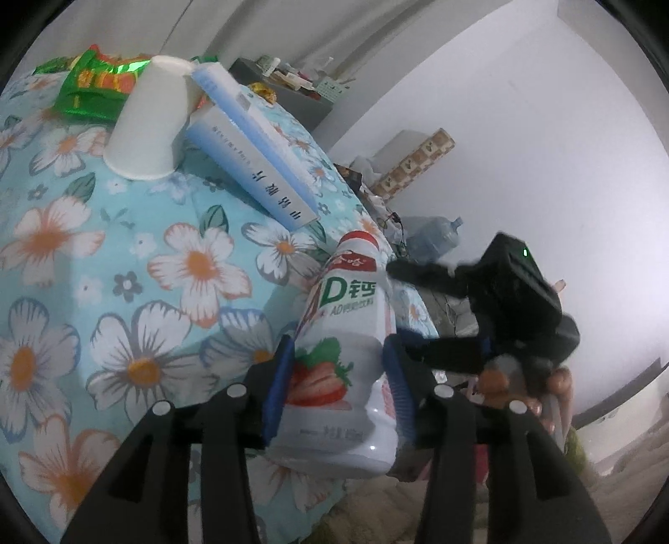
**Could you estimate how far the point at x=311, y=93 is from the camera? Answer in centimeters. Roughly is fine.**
110

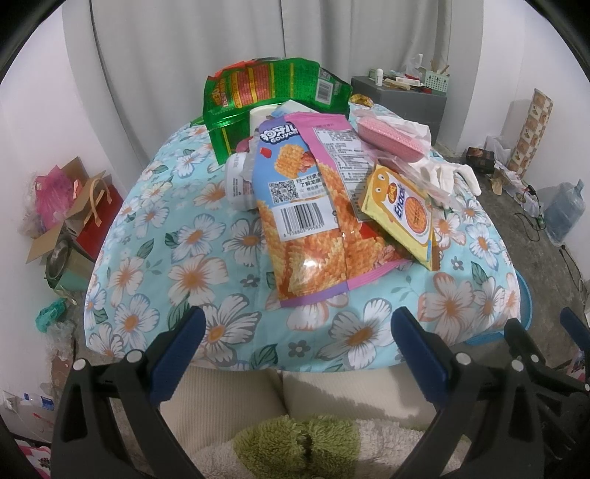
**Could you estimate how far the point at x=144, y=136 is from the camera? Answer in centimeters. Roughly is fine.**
105

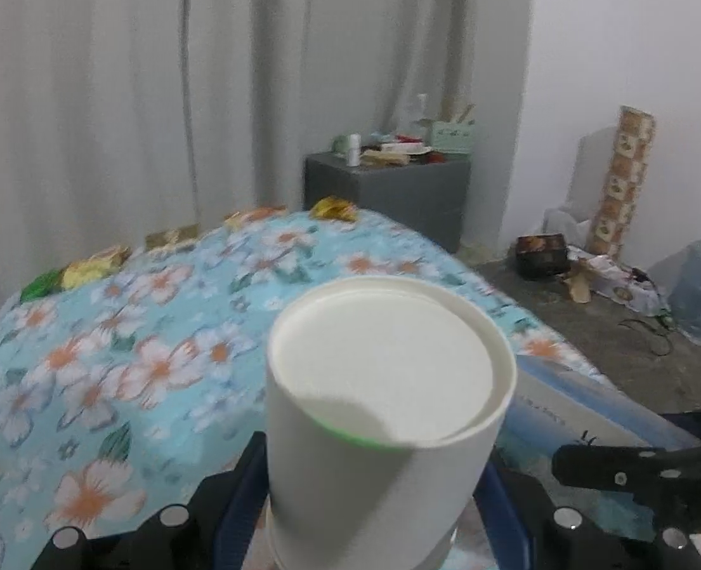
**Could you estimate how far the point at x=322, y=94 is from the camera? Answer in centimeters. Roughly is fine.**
131

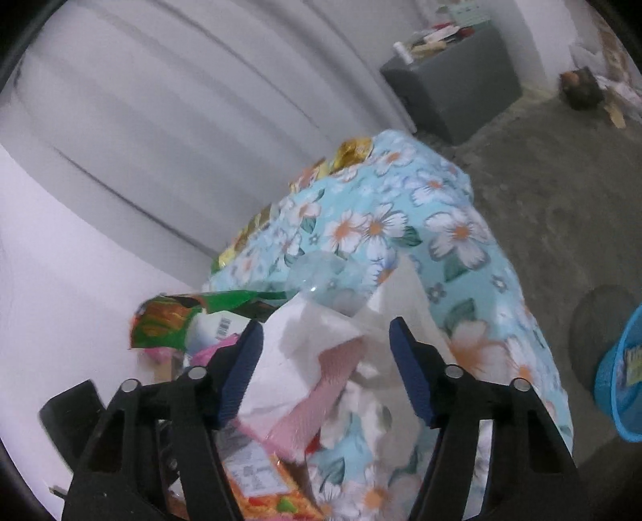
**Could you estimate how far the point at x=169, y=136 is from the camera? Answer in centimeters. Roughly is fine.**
88

